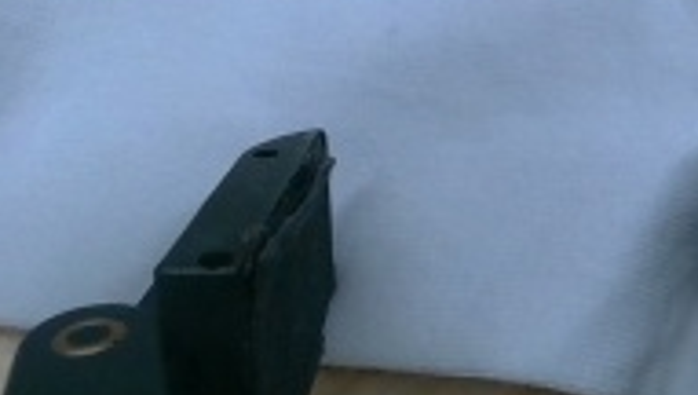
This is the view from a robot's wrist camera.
Operator: What is the distance between the camera and the point at (34, 184)? In cm, please. Write numbers in words.
Robot: ten centimetres
Operator: From the camera, how far is the point at (681, 257)? In cm, please. Write numbers in words.
Robot: nine centimetres
Operator: Find the distance between the point at (34, 184) and the point at (301, 393). In cm, please. Write numbers in words.
Robot: four centimetres
